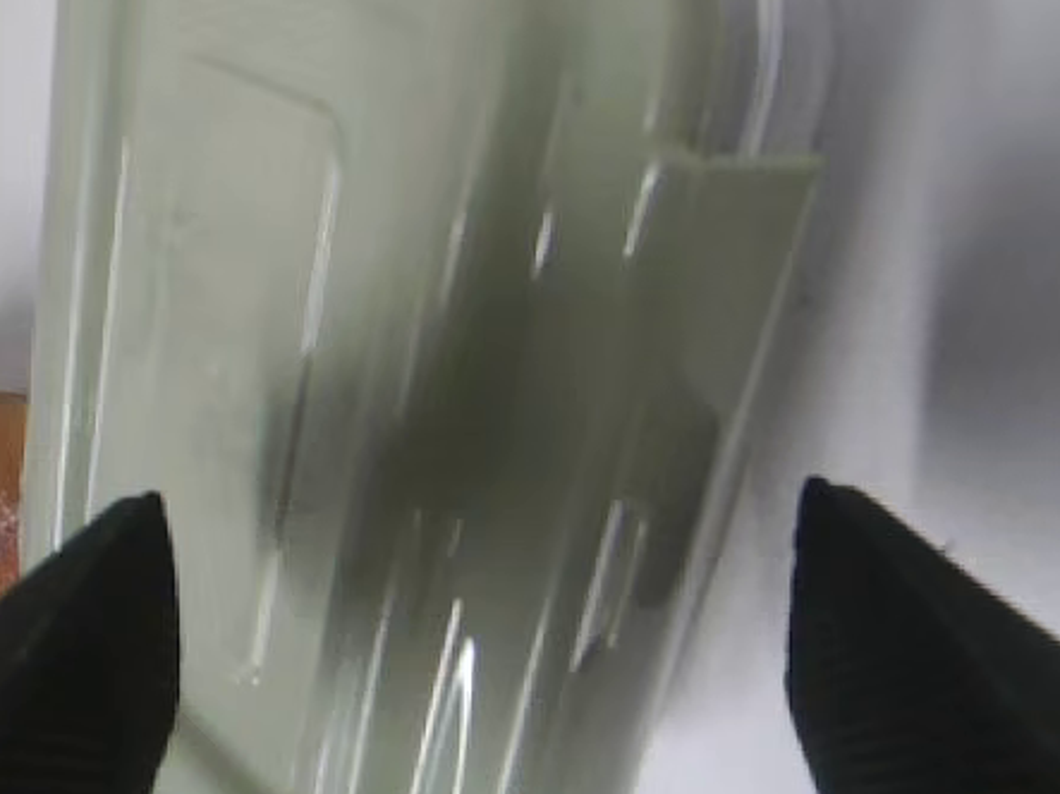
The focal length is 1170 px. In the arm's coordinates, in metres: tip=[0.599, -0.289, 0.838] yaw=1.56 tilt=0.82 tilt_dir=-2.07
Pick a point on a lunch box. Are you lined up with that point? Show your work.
Lunch box: pixel (388, 343)
Where the gripper would land if lowered straight down: (480, 567)
Error right in the picture ≈ -0.002 m
Error up in the picture ≈ 0.024 m
Picture right, in the arm's axes = (cos(yaw), sin(yaw)) = (cos(1.56), sin(1.56)) = (0.011, 1.000)
Picture up, in the arm's axes = (-sin(yaw), cos(yaw)) = (-1.000, 0.011)
Move = error right × picture right + error up × picture up = -0.002 × (0.011, 1.000) + 0.024 × (-1.000, 0.011) = (-0.024, -0.002) m
Goal = tip + move = (0.599, -0.289) + (-0.024, -0.002) = (0.575, -0.291) m
Distance to move = √((-0.024)² + (-0.002)²) = 0.024 m
Lined up (within 0.02 m)? 0.024 ≥ 0.02, so no
